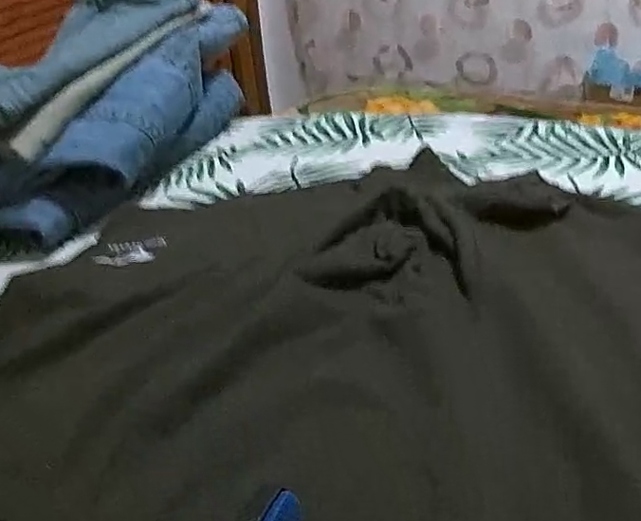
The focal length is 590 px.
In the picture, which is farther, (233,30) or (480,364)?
(233,30)

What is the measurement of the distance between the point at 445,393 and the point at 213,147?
42.8 centimetres

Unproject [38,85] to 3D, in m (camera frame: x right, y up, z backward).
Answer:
(-0.252, 0.153, -0.454)

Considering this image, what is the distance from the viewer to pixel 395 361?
9.24 inches

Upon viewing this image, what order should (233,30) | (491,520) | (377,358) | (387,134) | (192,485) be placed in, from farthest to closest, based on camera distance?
(233,30), (387,134), (377,358), (192,485), (491,520)

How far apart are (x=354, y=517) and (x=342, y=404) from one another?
5.1cm

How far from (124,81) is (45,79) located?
0.244ft

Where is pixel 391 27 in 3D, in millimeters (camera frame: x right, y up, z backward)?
(228, 911, -2181)

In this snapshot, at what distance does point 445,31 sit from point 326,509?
7.134ft

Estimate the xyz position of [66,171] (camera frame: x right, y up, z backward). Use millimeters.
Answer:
(-214, 77, -454)

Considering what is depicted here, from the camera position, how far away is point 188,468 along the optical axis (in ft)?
0.68

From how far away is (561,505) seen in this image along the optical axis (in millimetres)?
161

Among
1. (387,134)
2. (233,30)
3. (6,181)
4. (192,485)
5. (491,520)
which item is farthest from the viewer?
(233,30)

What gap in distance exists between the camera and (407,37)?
217.2 centimetres

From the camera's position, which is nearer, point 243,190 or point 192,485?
point 192,485

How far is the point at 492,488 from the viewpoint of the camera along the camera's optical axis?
174mm

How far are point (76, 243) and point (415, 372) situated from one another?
12.97 inches

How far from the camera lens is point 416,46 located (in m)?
2.17

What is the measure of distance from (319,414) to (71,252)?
295 millimetres

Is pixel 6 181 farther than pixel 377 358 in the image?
Yes

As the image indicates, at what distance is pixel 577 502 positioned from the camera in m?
0.16

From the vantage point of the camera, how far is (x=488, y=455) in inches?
7.29

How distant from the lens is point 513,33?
1.97 meters
